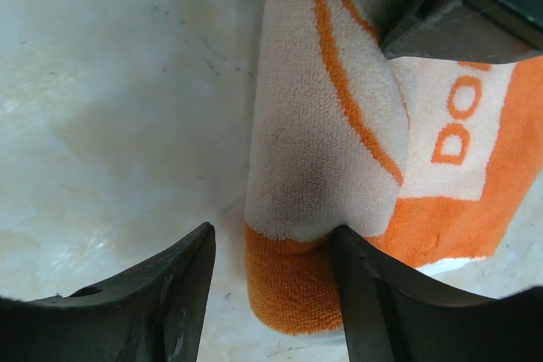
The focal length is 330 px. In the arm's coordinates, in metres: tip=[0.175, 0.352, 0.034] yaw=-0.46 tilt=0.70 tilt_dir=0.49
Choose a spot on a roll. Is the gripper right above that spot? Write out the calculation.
Roll: at (303, 279)
Going straight down, the gripper lands at: (275, 228)
Offset right in the image ~ 0.004 m
Offset up in the image ~ -0.016 m
Image right, in the arm's axes = (cos(yaw), sin(yaw)) = (cos(-0.46), sin(-0.46)) = (0.896, -0.444)
Image up, in the arm's axes = (-sin(yaw), cos(yaw)) = (0.444, 0.896)
Move = offset right * image right + offset up * image up = 0.004 * (0.896, -0.444) + (-0.016) * (0.444, 0.896) = (-0.004, -0.016) m
Target = tip + move = (0.175, 0.352) + (-0.004, -0.016) = (0.171, 0.336) m
Length of the move = sqrt((-0.004)**2 + (-0.016)**2) = 0.016 m
Lined up (within 0.02 m)? 0.016 < 0.02, so yes
